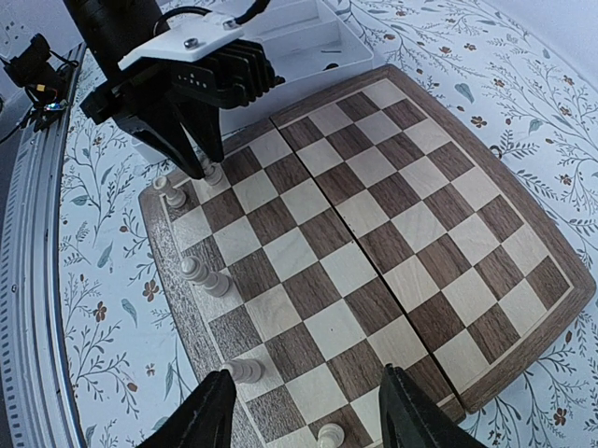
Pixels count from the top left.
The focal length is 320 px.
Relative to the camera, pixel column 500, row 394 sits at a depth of 17 cm.
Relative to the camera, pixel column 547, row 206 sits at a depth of 23 cm.
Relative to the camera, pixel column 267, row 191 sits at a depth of 25 cm.
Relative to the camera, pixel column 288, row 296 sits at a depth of 21 cm.
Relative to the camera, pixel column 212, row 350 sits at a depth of 20 cm.
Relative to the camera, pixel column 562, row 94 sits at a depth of 28 cm.
